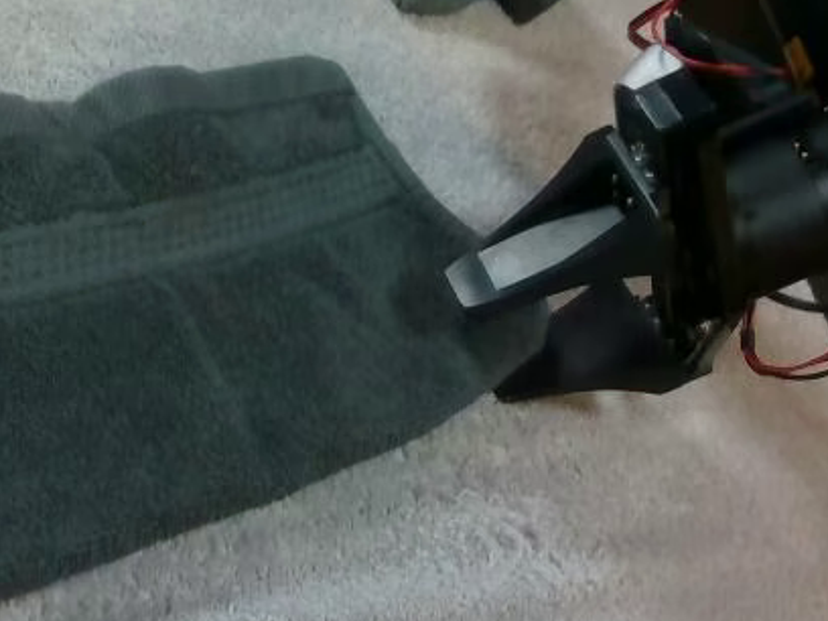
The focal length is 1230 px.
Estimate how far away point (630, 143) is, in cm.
37.0
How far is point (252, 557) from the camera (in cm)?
35.4
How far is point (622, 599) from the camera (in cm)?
43.7
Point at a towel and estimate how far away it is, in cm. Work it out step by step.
Position in the image: (51, 337)
Opposite edges: (43, 104), (194, 524)
Size in pixels = √((194 - 43)² + (524 - 104)²) = 446 px
Actual size ≈ 13.6 cm
Distance from the camera = focal length · actual size / size in pixels = 1230 · 13.6 / 446 = 37.5 cm
